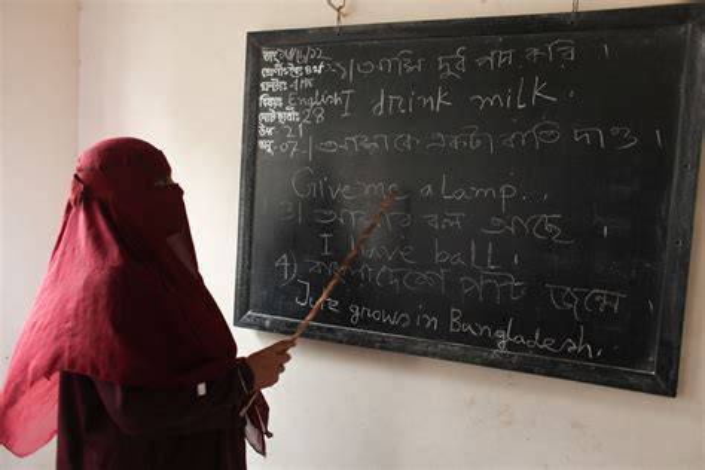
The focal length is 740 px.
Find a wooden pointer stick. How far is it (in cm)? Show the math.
Location: (335, 278)
Edges: (240, 415), (394, 192)
Apparent size = sqrt((394 - 240)**2 + (415 - 192)**2) = 271 px
Physical size ~ 63.0 cm
Depth = focal length * physical size / apparent size = 740 * 63.0 / 271 = 172.0 cm
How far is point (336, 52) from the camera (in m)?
1.79
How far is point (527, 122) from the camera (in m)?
1.61
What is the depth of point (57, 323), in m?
1.36
